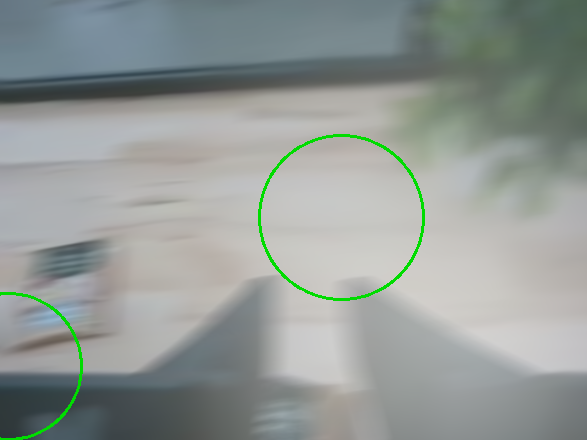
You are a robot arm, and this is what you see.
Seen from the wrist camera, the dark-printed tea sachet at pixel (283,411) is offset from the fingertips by 7mm to the left.
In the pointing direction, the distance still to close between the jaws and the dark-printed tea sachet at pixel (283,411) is 23mm.
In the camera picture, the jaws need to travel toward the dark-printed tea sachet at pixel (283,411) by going down.
